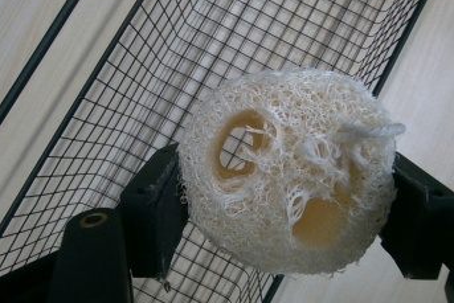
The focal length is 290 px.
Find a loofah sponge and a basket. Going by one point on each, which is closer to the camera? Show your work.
Loofah sponge: at (289, 207), depth ≈ 7.7 cm
Basket: at (203, 35), depth ≈ 24.2 cm
Depths: 7.7 < 24.2
Answer: loofah sponge
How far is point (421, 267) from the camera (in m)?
0.072
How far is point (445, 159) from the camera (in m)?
0.241
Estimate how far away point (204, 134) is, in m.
0.079
